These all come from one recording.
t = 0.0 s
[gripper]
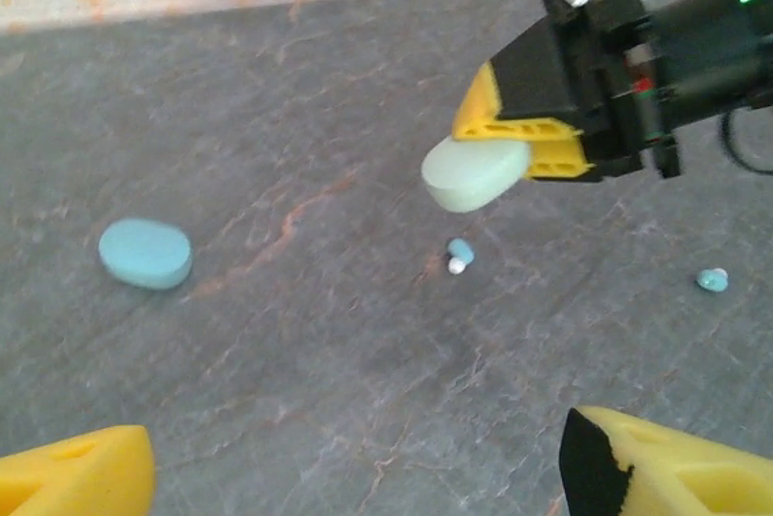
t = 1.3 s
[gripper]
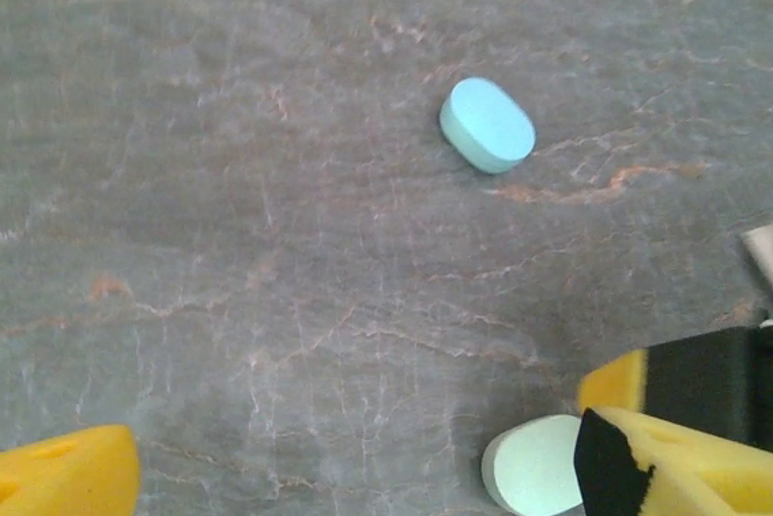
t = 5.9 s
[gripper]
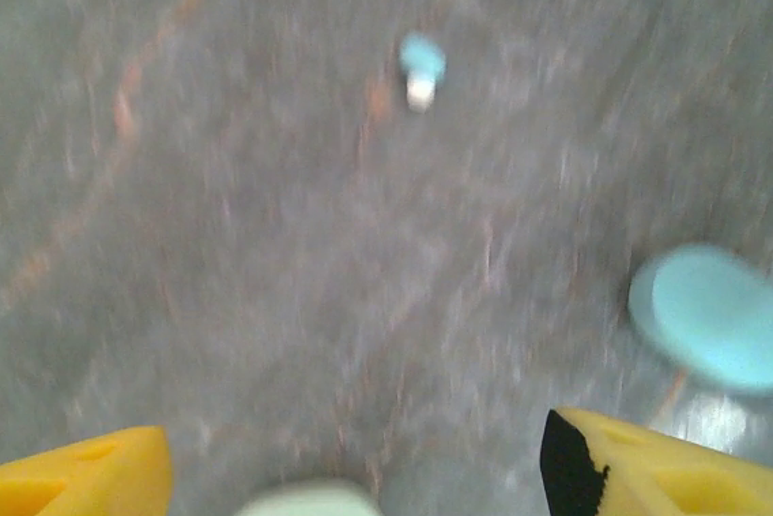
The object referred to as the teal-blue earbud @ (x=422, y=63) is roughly 1.2 in long.
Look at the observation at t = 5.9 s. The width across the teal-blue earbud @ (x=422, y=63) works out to 0.7 in.
